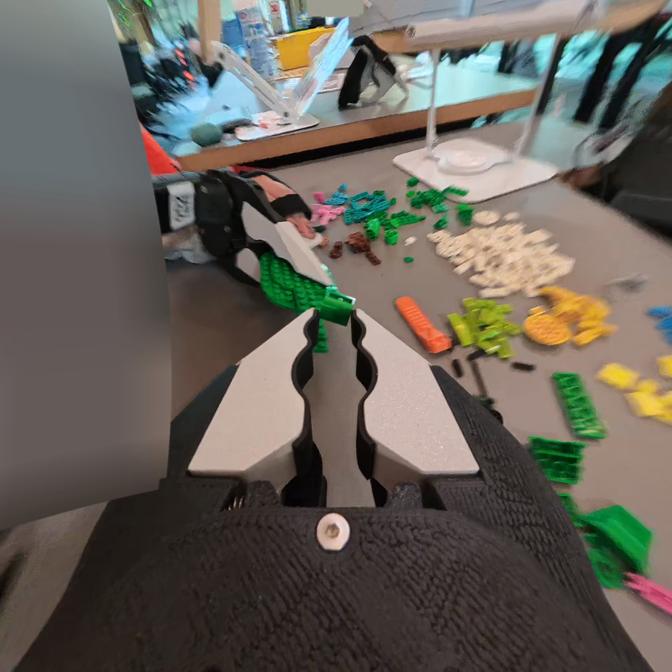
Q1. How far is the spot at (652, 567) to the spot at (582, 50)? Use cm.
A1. ~614.0 centimeters

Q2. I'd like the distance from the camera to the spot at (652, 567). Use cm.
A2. ~14.1 centimeters

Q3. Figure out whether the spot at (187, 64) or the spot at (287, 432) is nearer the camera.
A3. the spot at (287, 432)

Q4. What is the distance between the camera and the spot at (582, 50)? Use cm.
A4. ~373.1 centimeters

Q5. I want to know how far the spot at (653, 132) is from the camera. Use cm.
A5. ~38.3 centimeters

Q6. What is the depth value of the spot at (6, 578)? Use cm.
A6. ~16.8 centimeters

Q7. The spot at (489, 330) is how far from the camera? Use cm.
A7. ~23.6 centimeters

